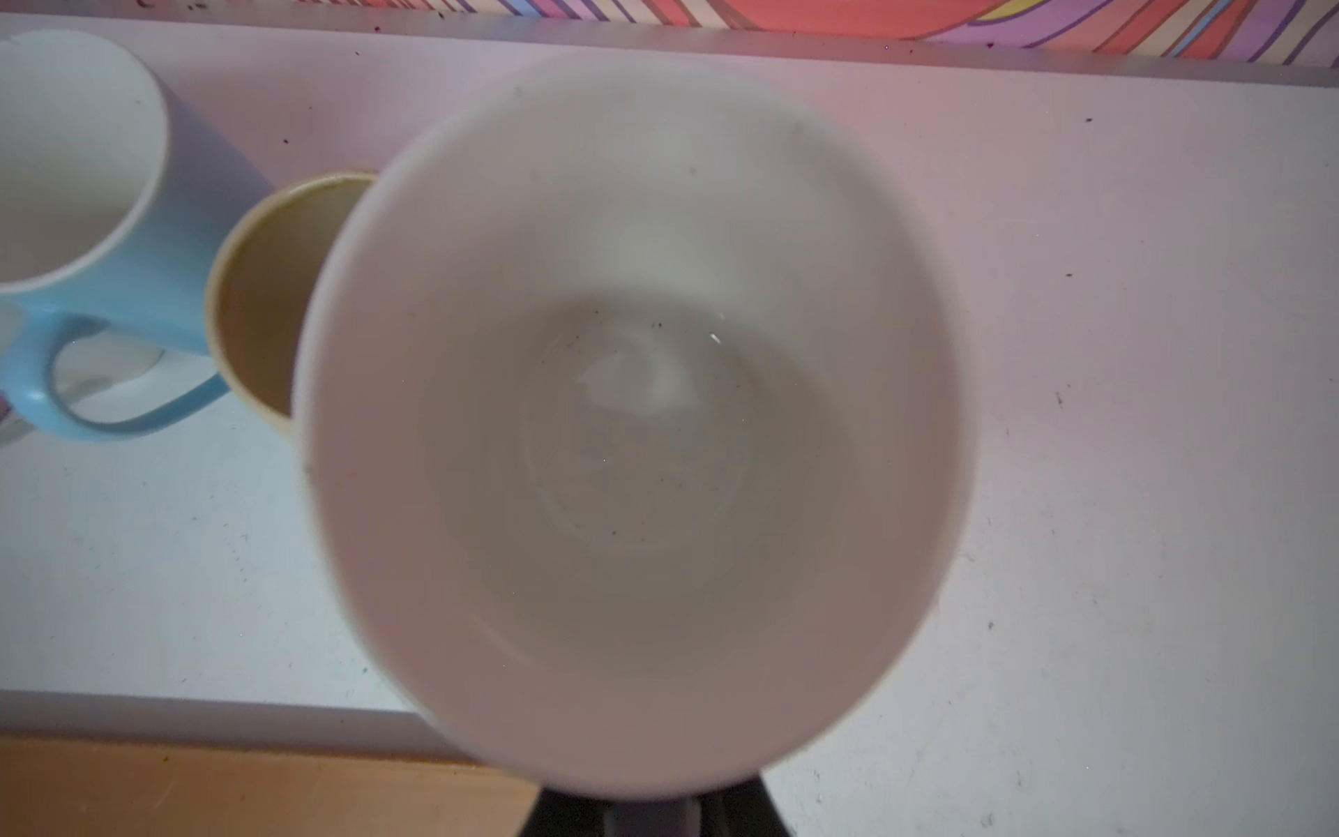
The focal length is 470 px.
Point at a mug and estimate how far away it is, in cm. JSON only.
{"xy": [272, 254], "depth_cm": 16.0}
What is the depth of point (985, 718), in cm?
21.1
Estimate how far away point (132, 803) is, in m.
0.201
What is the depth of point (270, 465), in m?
0.228
